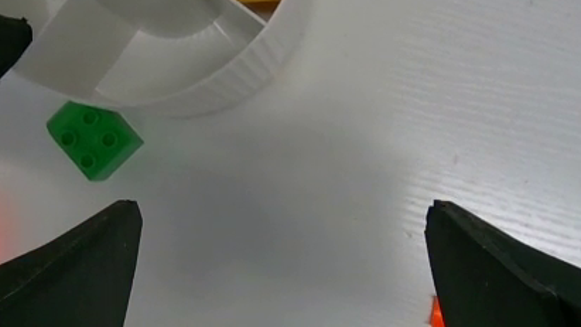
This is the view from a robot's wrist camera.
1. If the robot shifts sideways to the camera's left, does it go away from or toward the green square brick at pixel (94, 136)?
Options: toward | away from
toward
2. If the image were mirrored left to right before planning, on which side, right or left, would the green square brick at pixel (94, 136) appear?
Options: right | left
right
